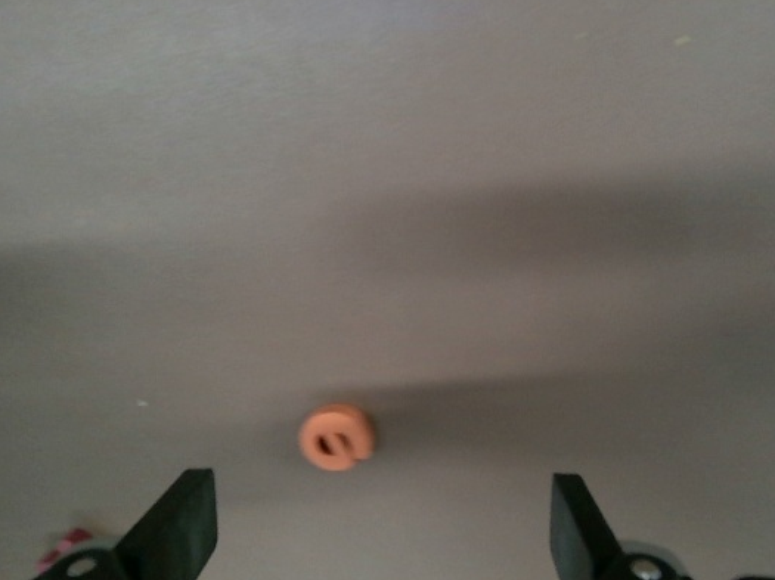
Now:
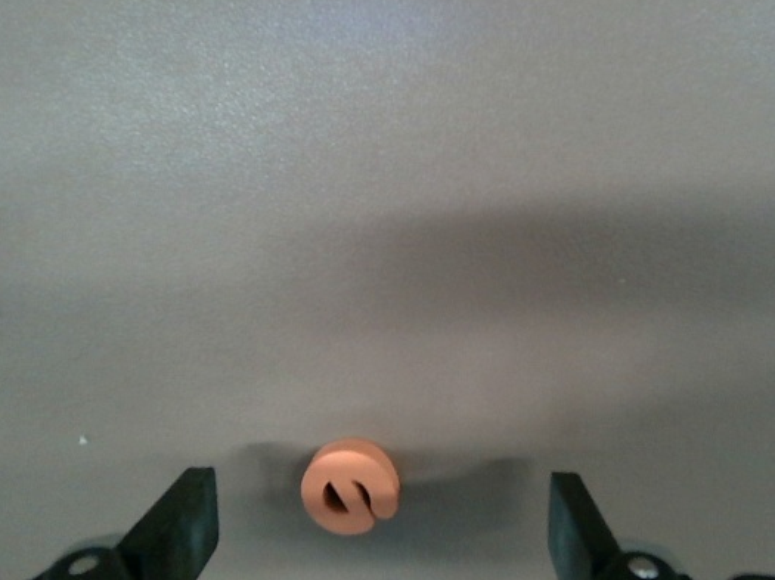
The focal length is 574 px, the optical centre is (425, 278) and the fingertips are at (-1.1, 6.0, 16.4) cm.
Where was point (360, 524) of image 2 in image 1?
[345, 463]
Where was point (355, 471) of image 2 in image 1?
[340, 426]
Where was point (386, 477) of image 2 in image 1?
[364, 431]
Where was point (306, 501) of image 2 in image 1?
[303, 446]
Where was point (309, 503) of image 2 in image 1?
[305, 448]
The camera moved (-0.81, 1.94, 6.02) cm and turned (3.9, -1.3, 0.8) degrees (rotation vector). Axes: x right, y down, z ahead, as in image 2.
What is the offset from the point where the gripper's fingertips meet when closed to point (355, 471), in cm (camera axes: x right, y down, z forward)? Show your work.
In image 1: (340, 426)
Lens distortion: small
Corrected for the turn = (340, 426) rotated by (-3.9, 1.3, -0.8) degrees = (354, 469)
Shift in y = 469 - 471 = -2 px, too small to triangulate
Depth by eye: about 15.5 cm
Right of the camera = (x - centre x) * depth / focal length = (355 - 425) * 15.5 / 574 = -1.9 cm
Down from the camera = (y - centre y) * depth / focal length = (471 - 278) * 15.5 / 574 = 5.2 cm
From the fingertips = (right, down, depth) - fingertips = (-1.9, 5.2, 15.5) - (-1.1, 6.0, 16.4) = (-0.8, -0.8, -0.9) cm
Between the fingers? yes
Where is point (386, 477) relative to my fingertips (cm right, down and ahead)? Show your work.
In image 1: (364, 431)
Lens distortion: small
Corrected for the turn = (364, 431) rotated by (-3.9, 1.3, -0.8) degrees = (378, 474)
Shift in x = 378 - 386 = -8 px, too small to triangulate
Depth by eye: about 15.5 cm
Right of the camera = (x - centre x) * depth / focal length = (386 - 425) * 15.5 / 574 = -1.1 cm
Down from the camera = (y - centre y) * depth / focal length = (477 - 278) * 15.5 / 574 = 5.4 cm
From the fingertips = (right, down, depth) - fingertips = (-1.1, 5.4, 15.5) - (-1.1, 6.0, 16.4) = (0.0, -0.6, -0.9) cm
Between the fingers? yes
